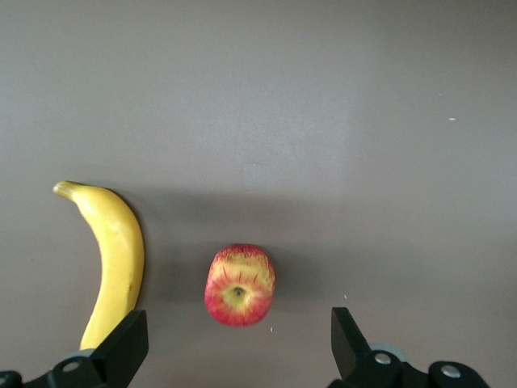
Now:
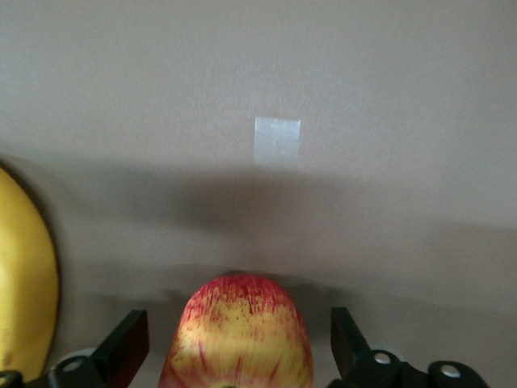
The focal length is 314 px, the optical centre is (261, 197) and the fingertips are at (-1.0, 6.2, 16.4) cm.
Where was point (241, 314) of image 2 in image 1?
[240, 258]
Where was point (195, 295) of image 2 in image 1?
[218, 252]
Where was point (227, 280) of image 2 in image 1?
[233, 246]
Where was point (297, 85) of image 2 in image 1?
[264, 147]
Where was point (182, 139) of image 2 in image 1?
[206, 176]
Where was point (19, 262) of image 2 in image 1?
[134, 240]
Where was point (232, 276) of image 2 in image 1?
[235, 245]
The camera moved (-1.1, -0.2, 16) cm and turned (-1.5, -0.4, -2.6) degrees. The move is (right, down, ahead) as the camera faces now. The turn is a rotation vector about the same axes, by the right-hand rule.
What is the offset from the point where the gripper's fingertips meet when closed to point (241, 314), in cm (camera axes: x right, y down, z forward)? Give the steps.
In image 1: (240, 258)
Lens distortion: small
With the camera's turn undone = (240, 258) rotated by (1.5, 0.4, 2.6) degrees = (240, 249)
Shift in y = 249 - 314 = -65 px
Pixels from centre = 249 - 197 = 52 px
Depth = (focal length * move down - pixels from centre * move ahead) / shift = (314 * (-0.2) - 52 * 16) / (-65) = (-62.8 - 832) / (-65) = -894.8 / (-65) = 13.8 cm
Right of the camera = (x - centre x) * depth / focal length = (241 - 261) * 13.8 / 314 = -0.9 cm
Down from the camera = (y - centre y) * depth / focal length = (314 - 197) * 13.8 / 314 = 5.1 cm
From the fingertips = (right, down, depth) - fingertips = (-0.9, 5.1, 13.8) - (-1.0, 6.2, 16.4) = (0.1, -1.1, -2.6) cm
Between the fingers? maybe
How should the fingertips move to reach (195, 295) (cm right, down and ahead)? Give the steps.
In image 1: (218, 252)
Lens distortion: small
With the camera's turn undone = (218, 252) rotated by (1.5, 0.4, 2.6) degrees = (218, 242)
Shift in y = 242 - 295 = -53 px
Pixels from centre = 242 - 197 = 45 px
Depth = (focal length * move down - pixels from centre * move ahead) / shift = (314 * (-0.2) - 45 * 16) / (-53) = (-62.8 - 720) / (-53) = -782.8 / (-53) = 14.8 cm
Right of the camera = (x - centre x) * depth / focal length = (195 - 261) * 14.8 / 314 = -3.1 cm
Down from the camera = (y - centre y) * depth / focal length = (295 - 197) * 14.8 / 314 = 4.6 cm
From the fingertips = (right, down, depth) - fingertips = (-3.1, 4.6, 14.8) - (-1.0, 6.2, 16.4) = (-2.1, -1.6, -1.6) cm
Between the fingers? maybe
